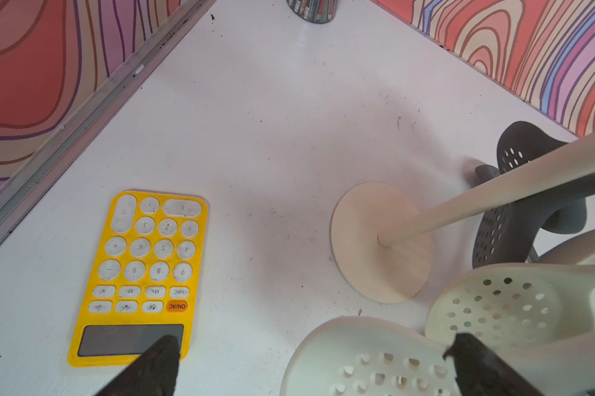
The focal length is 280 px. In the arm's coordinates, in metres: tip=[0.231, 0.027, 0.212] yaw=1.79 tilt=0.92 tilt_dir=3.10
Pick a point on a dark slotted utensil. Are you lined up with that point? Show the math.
Dark slotted utensil: pixel (511, 223)
Where the gripper would land if lowered vertically: (247, 332)
Gap right in the image ≈ 0.155 m
Gap up in the image ≈ 0.067 m
Image right, in the arm's axes = (cos(yaw), sin(yaw)) = (cos(1.79), sin(1.79)) = (-0.217, 0.976)
Image up, in the arm's axes = (-sin(yaw), cos(yaw)) = (-0.976, -0.217)
Move = gap right · image right + gap up · image up = 0.155 · (-0.217, 0.976) + 0.067 · (-0.976, -0.217) = (-0.099, 0.137) m
New position = tip + move = (0.231, 0.027) + (-0.099, 0.137) = (0.132, 0.164) m
Distance to move = √((-0.099)² + 0.137²) = 0.169 m
Lined up (within 0.02 m)? 0.169 ≥ 0.02, so no
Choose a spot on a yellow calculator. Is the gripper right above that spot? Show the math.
Yellow calculator: pixel (137, 305)
Where the gripper would land if lowered vertically: (247, 332)
Gap right in the image ≈ -0.094 m
Gap up in the image ≈ 0.020 m
Image right, in the arm's axes = (cos(yaw), sin(yaw)) = (cos(1.79), sin(1.79)) = (-0.217, 0.976)
Image up, in the arm's axes = (-sin(yaw), cos(yaw)) = (-0.976, -0.217)
Move = gap right · image right + gap up · image up = -0.094 · (-0.217, 0.976) + 0.020 · (-0.976, -0.217) = (0.001, -0.096) m
New position = tip + move = (0.231, 0.027) + (0.001, -0.096) = (0.232, -0.069) m
Distance to move = √(0.001² + (-0.096)²) = 0.096 m
Lined up (within 0.02 m)? 0.096 ≥ 0.02, so no
